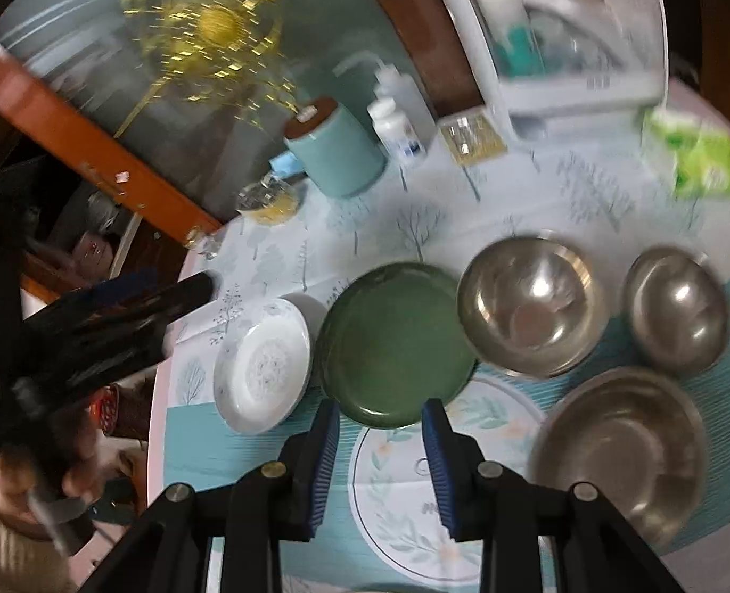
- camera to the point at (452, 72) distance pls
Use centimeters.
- About 43.8 centimeters.
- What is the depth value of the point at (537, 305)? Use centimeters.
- Close to 24.5 centimeters.
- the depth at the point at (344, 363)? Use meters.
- Depth: 0.345 meters.
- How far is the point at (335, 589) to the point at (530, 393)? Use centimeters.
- Around 28.1 centimeters, point to point.
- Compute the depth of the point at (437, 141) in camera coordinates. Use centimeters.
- That's 44.8 centimeters.
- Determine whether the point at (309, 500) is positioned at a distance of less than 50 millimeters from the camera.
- no
